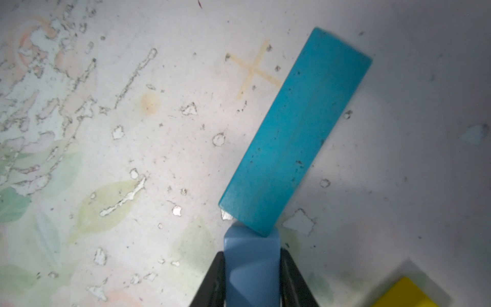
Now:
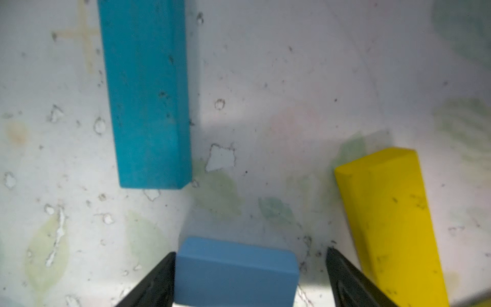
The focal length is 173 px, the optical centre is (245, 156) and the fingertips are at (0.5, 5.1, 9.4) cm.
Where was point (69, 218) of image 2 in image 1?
[145, 190]
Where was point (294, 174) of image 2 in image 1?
[352, 273]
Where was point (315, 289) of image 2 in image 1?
out of view
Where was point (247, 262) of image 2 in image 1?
out of view
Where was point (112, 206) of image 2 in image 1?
[188, 203]
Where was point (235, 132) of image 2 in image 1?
[324, 211]
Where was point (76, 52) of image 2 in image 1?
[236, 78]
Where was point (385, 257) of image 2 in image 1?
out of view
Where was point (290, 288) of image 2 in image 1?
out of view
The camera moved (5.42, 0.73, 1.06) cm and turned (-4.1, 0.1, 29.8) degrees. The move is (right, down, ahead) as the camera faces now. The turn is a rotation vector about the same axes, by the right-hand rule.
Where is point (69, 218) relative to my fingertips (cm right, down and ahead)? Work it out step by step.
Match in image 1: (145, 190)
Lens distortion: small
Corrected for the turn = (145, 190) rotated by (4.1, -0.1, -29.8) degrees = (173, 222)
Disparity in x = 173 − 69 = 104 px
Pixels from centre = 173 − 245 = -72 px
Depth = (focal length × move right − pixels from centre × move ahead) / disparity = (173 × 5.42 − (-72) × 1.06) / 104 = (937.66 − (-76.32)) / 104 = 1013.98 / 104 = 9.7 cm
Right of the camera ≈ -10.0 cm
Down from the camera ≈ 3.3 cm
From the fingertips = (right, down, depth) − fingertips = (-10.0, 3.3, 9.7) − (0.5, 5.1, 9.4) = (-10.5, -1.8, 0.3) cm
If I closed now, would that point be between the fingertips? no
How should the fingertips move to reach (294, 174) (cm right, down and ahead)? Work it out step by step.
Match in image 1: (352, 273)
Lens distortion: small
Corrected for the turn = (352, 273) rotated by (4.1, -0.1, -29.8) degrees = (388, 191)
Disparity in x = 388 − 294 = 94 px
Pixels from centre = 388 − 245 = 143 px
Depth = (focal length × move right − pixels from centre × move ahead) / disparity = (173 × 5.42 − 143 × 1.06) / 94 = (937.66 − 151.58) / 94 = 786.08 / 94 = 8.4 cm
Right of the camera = (x − centre x) × depth / focal length = (294 − 245) × 8.4 / 173 = 2.4 cm
Down from the camera = (y − centre y) × depth / focal length = (174 − 156) × 8.4 / 173 = 0.9 cm
From the fingertips = (right, down, depth) − fingertips = (2.4, 0.9, 8.4) − (0.5, 5.1, 9.4) = (1.9, -4.2, -1.0) cm
If I closed now, would that point be between the fingertips? no
